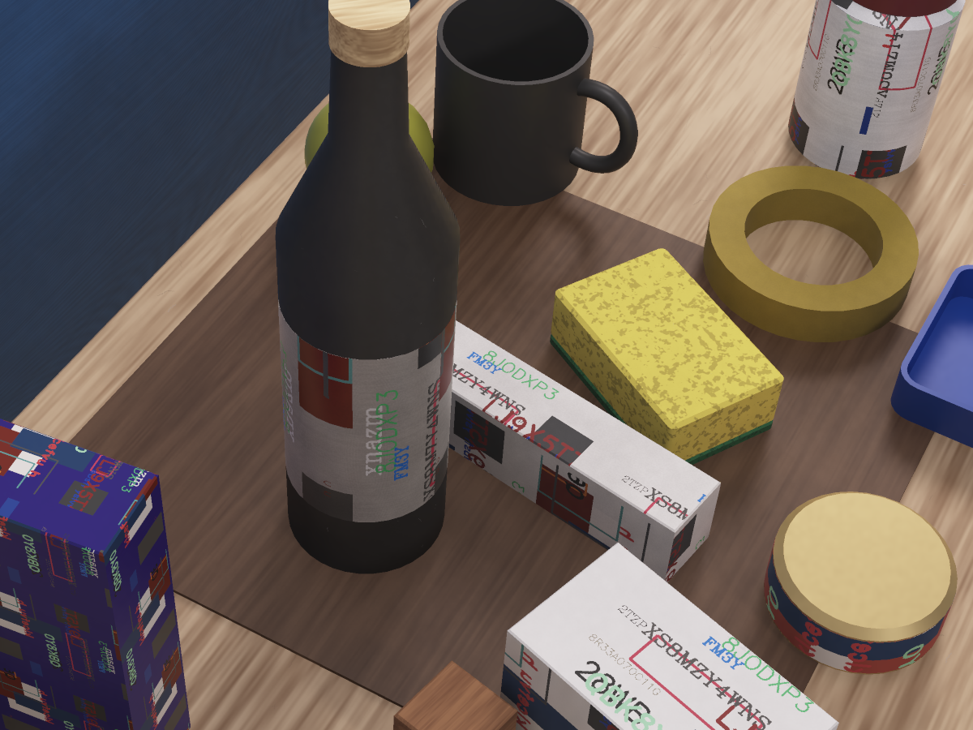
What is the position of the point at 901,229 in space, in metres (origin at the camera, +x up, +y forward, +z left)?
(0.075, 1.018, -0.228)

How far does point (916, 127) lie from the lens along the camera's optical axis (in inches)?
41.64

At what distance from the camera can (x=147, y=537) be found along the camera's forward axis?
0.692 meters

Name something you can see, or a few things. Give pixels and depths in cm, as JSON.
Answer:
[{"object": "bottle", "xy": [367, 313], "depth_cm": 74.2}, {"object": "sponge", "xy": [665, 357], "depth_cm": 92.3}]

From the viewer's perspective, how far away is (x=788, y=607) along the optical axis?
842 mm

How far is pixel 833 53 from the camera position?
1.026m

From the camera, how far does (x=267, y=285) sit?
997mm

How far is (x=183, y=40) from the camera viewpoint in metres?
1.445

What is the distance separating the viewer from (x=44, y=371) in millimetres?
1451

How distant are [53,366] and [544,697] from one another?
78.9 cm

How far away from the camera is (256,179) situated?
1056 mm

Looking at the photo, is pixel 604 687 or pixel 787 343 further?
pixel 787 343

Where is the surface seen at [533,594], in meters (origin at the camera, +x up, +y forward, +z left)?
(-0.108, 0.870, -0.022)

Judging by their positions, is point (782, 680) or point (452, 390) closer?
point (782, 680)

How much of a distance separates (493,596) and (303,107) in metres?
0.902

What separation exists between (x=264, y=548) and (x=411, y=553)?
7.0cm

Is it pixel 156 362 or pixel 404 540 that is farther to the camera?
pixel 156 362

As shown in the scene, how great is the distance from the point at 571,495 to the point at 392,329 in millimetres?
171
